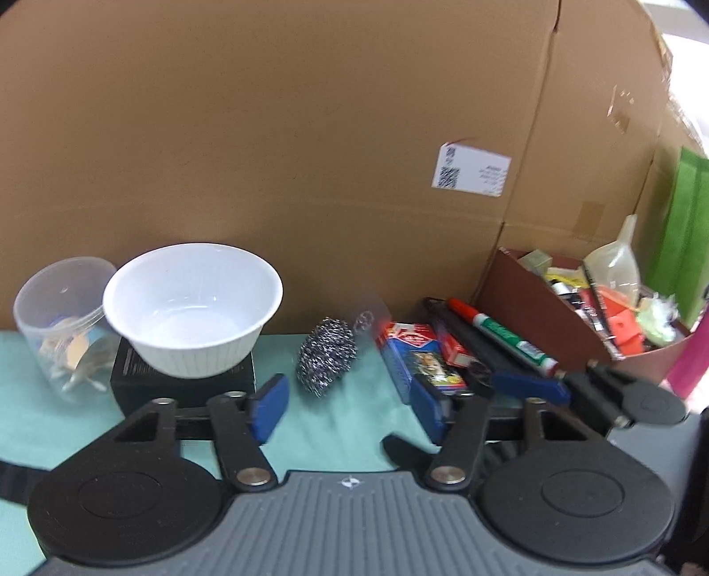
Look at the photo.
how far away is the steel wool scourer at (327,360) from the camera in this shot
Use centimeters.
Roughly 24.1 centimeters.
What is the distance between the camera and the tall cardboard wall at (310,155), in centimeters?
Roughly 22.2 centimeters.
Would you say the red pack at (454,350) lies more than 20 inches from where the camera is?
Nope.
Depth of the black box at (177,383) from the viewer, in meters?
Roughly 0.183 meters.
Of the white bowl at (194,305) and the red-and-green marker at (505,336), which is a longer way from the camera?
The red-and-green marker.
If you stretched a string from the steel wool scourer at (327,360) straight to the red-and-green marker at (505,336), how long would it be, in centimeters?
Roughly 16.3 centimeters.
